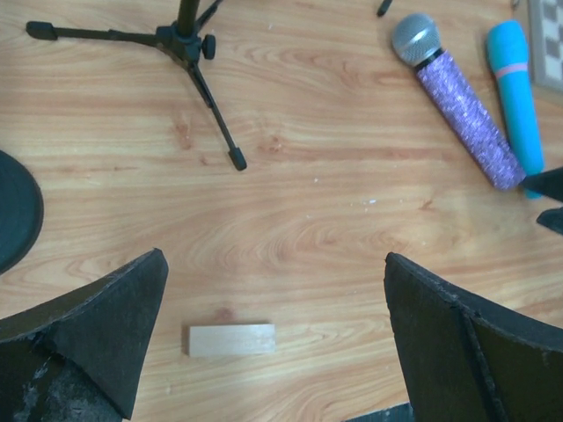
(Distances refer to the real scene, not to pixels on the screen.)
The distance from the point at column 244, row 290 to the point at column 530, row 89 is 49.1 cm.
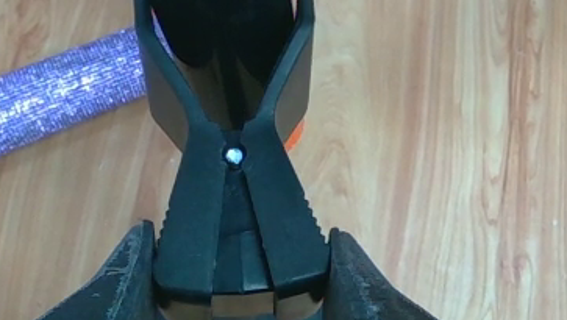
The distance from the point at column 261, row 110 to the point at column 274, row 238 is 3.1 cm.
